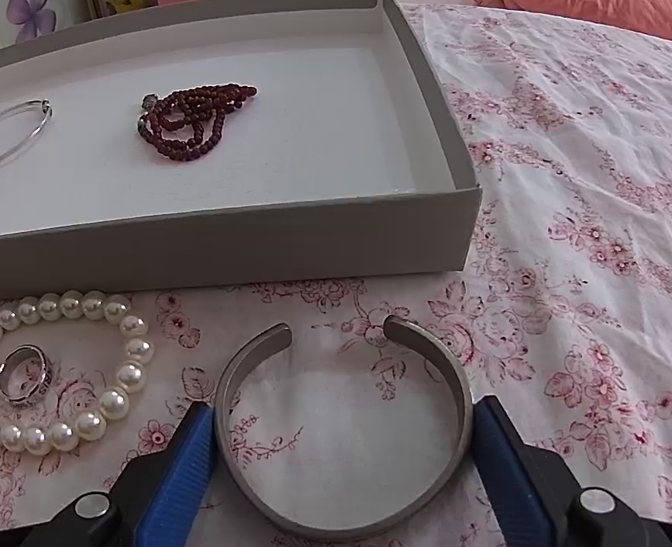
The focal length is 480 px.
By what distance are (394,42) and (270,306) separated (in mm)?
166

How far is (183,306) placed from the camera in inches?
5.77

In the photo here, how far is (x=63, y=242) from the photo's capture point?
12.5 cm

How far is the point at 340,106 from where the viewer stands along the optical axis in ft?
0.705

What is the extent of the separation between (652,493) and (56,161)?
0.271m

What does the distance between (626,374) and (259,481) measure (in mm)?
110

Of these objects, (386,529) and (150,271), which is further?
(150,271)

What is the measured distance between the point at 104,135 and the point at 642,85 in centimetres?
32.1

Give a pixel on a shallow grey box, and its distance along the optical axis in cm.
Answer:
(161,257), 13.5 cm

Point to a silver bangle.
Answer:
(2, 137)

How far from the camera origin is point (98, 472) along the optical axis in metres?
0.111

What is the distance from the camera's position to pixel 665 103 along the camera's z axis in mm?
236

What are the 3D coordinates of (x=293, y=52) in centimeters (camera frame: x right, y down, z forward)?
(-2.5, -12.8, 25.6)

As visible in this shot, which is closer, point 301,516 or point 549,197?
point 301,516

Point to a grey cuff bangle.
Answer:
[342,427]

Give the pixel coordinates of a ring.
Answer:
(24, 373)

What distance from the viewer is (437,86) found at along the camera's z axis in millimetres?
167

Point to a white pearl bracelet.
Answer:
[67, 373]

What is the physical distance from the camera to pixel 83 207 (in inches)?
7.04

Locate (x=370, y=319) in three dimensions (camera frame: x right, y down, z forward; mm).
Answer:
(10, 14, 141)

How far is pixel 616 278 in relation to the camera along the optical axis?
14.8 centimetres

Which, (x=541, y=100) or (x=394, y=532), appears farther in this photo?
(x=541, y=100)
